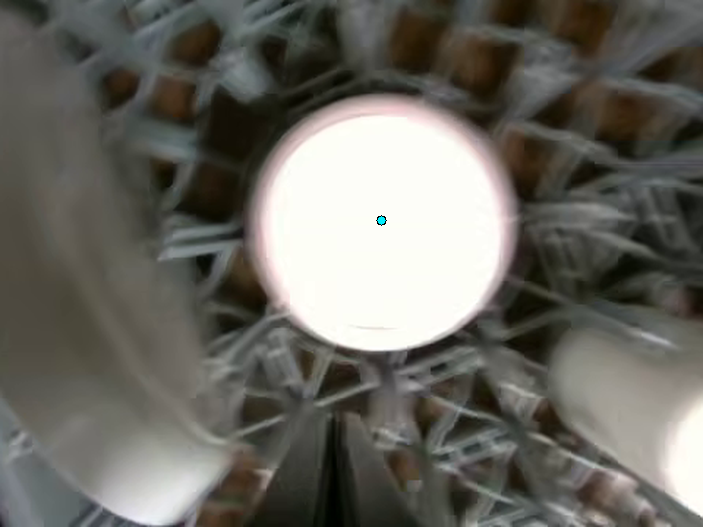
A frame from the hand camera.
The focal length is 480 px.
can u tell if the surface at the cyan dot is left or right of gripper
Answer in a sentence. To line up with the surface at the cyan dot, the gripper must shift right.
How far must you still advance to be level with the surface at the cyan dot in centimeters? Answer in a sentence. Only counting the approach direction, the surface at the cyan dot is forward of the fingertip plane by 11.1 cm.
